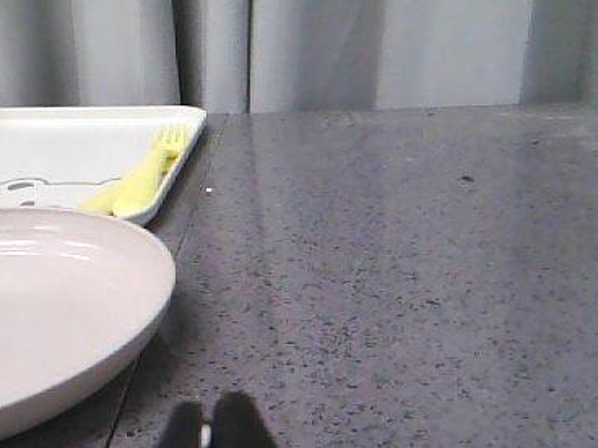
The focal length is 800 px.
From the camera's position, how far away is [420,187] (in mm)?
503

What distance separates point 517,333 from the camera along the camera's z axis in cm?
33.5

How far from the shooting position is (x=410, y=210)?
1.535ft

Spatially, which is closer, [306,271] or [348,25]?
[306,271]

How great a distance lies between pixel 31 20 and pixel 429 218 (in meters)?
0.43

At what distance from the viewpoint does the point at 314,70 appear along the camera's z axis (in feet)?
2.30

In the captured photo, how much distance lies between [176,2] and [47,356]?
0.45 m

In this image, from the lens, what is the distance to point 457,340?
32.9 centimetres

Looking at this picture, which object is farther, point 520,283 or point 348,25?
point 348,25

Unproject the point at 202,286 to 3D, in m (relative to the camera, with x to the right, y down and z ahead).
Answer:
(-0.046, 0.030, 0.377)

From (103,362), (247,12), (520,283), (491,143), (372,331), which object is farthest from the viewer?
(247,12)

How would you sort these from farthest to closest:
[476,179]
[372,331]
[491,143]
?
[491,143], [476,179], [372,331]

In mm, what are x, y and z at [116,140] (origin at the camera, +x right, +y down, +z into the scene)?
(-141, -65, 610)

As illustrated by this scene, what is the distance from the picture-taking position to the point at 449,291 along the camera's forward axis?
37.2cm

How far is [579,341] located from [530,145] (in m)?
0.28

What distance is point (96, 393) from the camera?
29.0cm

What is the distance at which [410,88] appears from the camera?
0.70 meters

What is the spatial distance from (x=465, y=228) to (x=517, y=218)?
0.03 metres

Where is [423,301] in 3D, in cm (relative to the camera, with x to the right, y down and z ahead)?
(5.4, 3.4, 36.2)

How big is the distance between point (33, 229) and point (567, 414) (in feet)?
0.86

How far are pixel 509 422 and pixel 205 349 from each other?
11.7 centimetres

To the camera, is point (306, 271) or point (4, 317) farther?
point (306, 271)

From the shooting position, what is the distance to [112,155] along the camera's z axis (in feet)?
1.88
